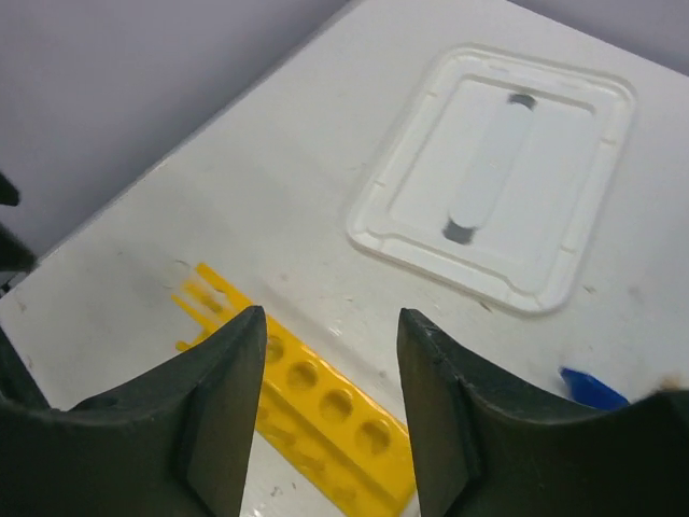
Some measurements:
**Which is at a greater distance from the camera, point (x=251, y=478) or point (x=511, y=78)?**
point (x=511, y=78)

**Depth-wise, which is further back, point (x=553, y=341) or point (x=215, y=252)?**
point (x=215, y=252)

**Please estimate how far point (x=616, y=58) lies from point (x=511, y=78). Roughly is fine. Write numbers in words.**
five inches

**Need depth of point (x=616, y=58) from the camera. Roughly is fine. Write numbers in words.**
twenty-one inches

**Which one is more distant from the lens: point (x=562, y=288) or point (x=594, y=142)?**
point (x=594, y=142)

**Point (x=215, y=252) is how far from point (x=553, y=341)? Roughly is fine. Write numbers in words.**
thirteen inches

